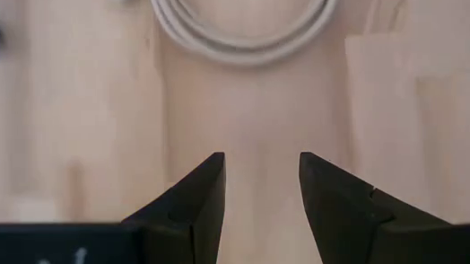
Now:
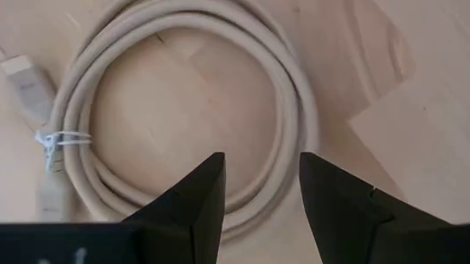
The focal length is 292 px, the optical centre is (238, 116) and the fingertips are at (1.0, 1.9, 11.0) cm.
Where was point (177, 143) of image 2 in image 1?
out of view
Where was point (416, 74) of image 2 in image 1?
[402, 32]
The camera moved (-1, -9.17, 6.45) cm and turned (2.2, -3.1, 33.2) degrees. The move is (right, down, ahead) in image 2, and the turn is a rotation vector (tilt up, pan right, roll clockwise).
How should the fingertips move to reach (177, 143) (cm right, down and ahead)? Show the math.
Same point in image 1: out of view, so can't triangulate
Estimated depth ~ 16.7 cm
Right of the camera = (x - centre x) * depth / focal length = (177 - 238) * 16.7 / 292 = -3.5 cm
Down from the camera = (y - centre y) * depth / focal length = (143 - 116) * 16.7 / 292 = 1.5 cm
From the fingertips = (right, down, depth) - fingertips = (-3.5, 1.5, 16.7) - (1.0, 1.9, 11.0) = (-4.5, -0.4, 5.7) cm
Between the fingers? no
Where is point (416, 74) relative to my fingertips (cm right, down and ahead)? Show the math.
Same point in image 1: (402, 32)
Lens distortion: small
Corrected for the turn = (402, 32) rotated by (-2.2, 3.1, -33.2) degrees = (348, -40)
Shift in y = -40 - 74 = -114 px
Pixels from centre = -40 - 116 = -156 px
Depth = (focal length * move down - pixels from centre * move ahead) / shift = (292 * (-9.17) - (-156) * 6.45) / (-114) = (-2677.64 - (-1006.2)) / (-114) = -1671.44 / (-114) = 14.7 cm
Right of the camera = (x - centre x) * depth / focal length = (416 - 238) * 14.7 / 292 = 9.0 cm
Down from the camera = (y - centre y) * depth / focal length = (74 - 116) * 14.7 / 292 = -2.1 cm
From the fingertips = (right, down, depth) - fingertips = (9.0, -2.1, 14.7) - (1.0, 1.9, 11.0) = (8.0, -4.0, 3.7) cm
Between the fingers? no
